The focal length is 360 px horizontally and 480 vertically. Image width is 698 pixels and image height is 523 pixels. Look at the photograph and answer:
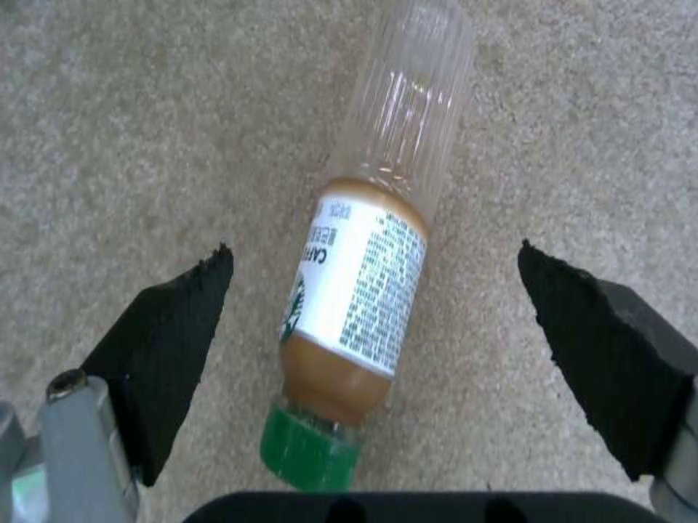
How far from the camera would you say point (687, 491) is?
0.225ft

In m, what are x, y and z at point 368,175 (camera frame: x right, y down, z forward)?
(0.009, -0.027, 0.147)

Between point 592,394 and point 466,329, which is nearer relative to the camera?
point 592,394

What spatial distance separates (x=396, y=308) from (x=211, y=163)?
13.7 cm

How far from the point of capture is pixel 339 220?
0.475 ft

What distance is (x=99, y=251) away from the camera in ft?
0.686

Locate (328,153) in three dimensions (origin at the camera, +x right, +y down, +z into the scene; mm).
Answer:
(-11, -47, 205)

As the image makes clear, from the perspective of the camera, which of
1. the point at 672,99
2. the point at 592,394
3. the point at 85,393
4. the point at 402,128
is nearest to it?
the point at 85,393

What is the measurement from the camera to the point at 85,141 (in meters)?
0.225

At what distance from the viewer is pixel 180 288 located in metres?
0.092

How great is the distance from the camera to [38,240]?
21.4cm

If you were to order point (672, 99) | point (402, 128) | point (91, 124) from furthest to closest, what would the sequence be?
point (91, 124) → point (672, 99) → point (402, 128)

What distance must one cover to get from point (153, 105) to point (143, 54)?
0.031m

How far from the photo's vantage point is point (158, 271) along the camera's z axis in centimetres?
20.3

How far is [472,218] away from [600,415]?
11.0 cm

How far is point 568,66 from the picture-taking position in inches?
7.62

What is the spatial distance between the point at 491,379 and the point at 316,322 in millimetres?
93

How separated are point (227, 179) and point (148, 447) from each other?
15.3 cm

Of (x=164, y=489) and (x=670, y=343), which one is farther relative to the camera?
(x=164, y=489)

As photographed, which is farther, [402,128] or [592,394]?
[402,128]

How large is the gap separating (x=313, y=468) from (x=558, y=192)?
0.520 ft

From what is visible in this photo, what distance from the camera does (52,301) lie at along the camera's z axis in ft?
0.676

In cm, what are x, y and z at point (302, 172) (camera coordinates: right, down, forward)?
(-2.6, -3.9, 20.5)
